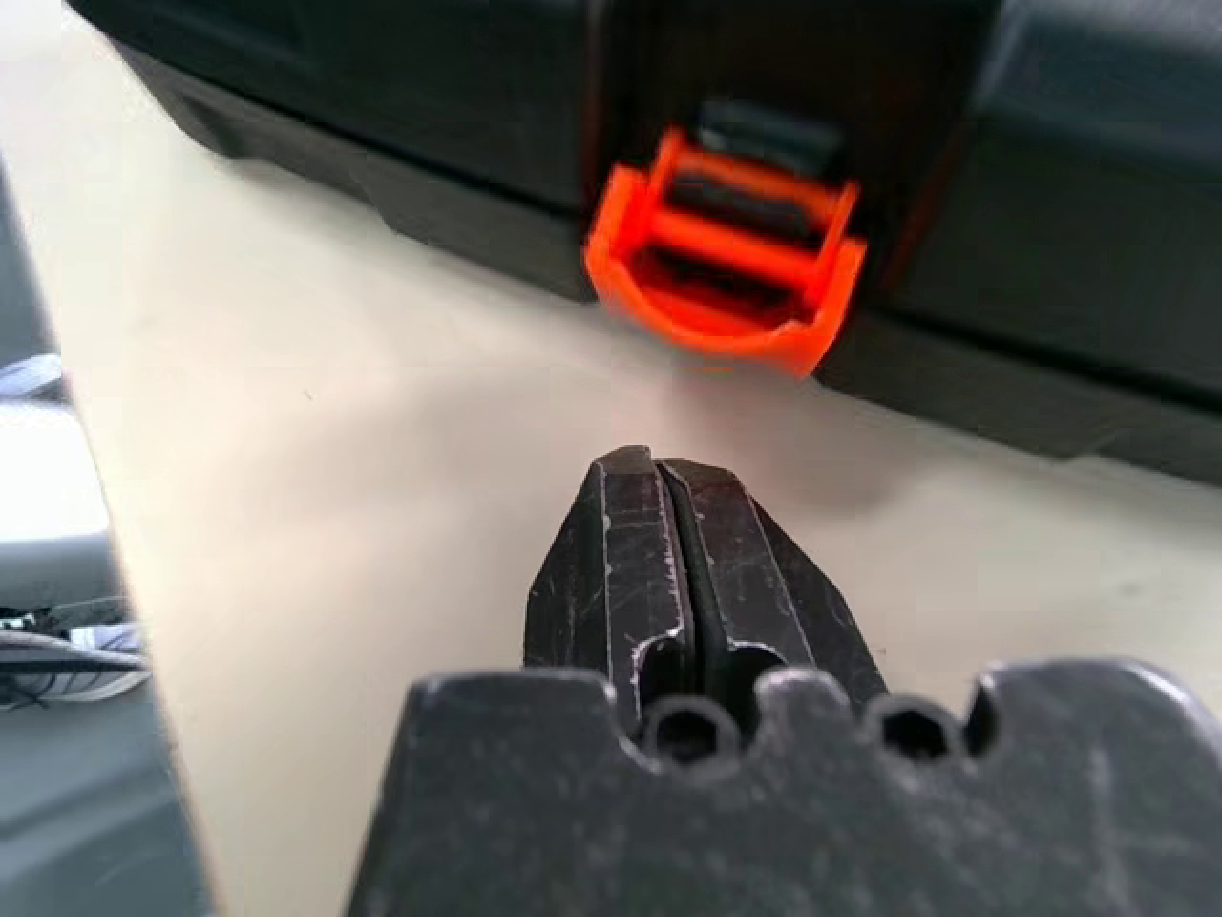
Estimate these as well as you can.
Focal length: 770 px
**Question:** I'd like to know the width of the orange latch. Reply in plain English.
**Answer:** In reality, the orange latch is 30 mm wide.

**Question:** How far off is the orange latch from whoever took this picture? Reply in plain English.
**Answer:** The depth of the orange latch is 88 mm.

